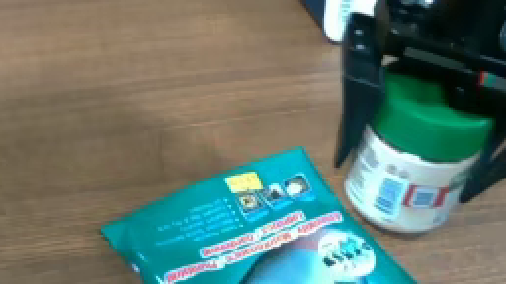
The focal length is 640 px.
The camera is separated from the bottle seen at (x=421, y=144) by 33.6 centimeters.
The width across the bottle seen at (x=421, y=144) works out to 6.0 centimeters.
